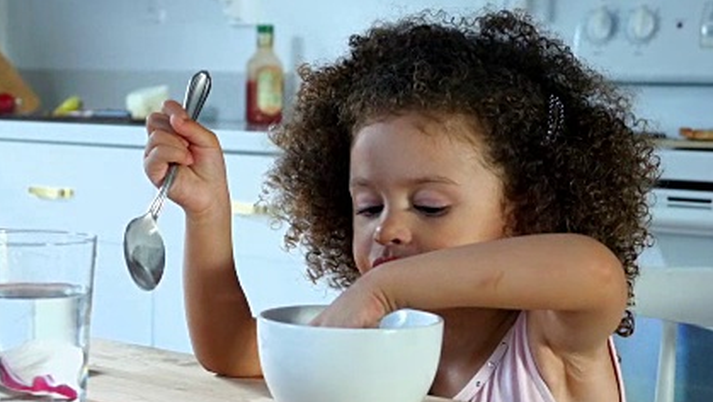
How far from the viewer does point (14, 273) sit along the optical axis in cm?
101

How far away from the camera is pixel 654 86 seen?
2954mm

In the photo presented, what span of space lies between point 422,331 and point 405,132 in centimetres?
43

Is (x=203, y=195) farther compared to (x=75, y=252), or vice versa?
(x=203, y=195)

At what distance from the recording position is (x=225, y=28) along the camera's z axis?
363cm

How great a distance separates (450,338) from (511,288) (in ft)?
1.04

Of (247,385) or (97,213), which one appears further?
(97,213)

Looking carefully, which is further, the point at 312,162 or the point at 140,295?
the point at 140,295

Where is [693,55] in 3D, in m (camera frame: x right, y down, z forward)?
(0.59, -0.25, 2.88)

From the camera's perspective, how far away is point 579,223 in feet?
5.00

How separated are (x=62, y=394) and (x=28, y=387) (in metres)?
0.02

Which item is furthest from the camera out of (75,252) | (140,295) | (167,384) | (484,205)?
(140,295)

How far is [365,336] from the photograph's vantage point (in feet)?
3.43

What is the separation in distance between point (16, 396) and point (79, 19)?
299cm

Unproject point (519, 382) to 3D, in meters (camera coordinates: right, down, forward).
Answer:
(0.14, 0.15, 1.39)

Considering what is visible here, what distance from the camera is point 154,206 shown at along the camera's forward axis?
4.13ft

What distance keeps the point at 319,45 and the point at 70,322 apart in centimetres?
246

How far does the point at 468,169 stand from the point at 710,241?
3.11 ft

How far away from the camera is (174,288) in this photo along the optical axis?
304 cm

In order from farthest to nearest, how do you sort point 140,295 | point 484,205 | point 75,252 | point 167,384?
point 140,295 > point 484,205 > point 167,384 > point 75,252

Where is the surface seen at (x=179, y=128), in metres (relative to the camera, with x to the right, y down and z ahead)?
(-0.14, -0.06, 1.32)

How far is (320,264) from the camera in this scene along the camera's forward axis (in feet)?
5.66

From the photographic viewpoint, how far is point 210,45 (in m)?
3.66
